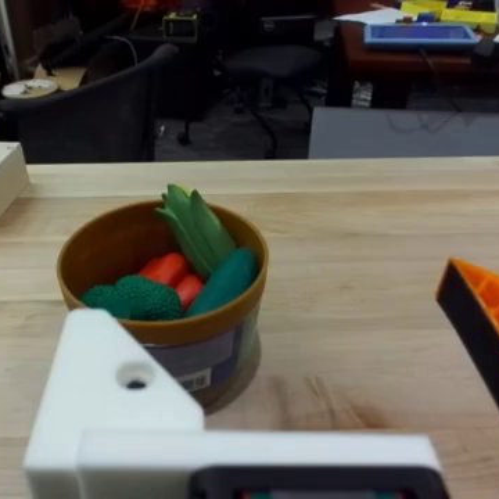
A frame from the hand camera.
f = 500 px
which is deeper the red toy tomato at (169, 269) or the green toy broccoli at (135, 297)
the red toy tomato

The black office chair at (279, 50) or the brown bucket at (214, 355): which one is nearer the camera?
the brown bucket

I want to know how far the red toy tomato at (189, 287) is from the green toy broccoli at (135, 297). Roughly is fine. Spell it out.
six centimetres

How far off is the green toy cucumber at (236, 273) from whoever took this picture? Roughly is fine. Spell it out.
thirty-three centimetres

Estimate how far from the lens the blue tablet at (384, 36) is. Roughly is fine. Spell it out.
one hundred forty centimetres

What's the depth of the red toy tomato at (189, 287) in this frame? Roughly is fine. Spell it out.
thirty-seven centimetres

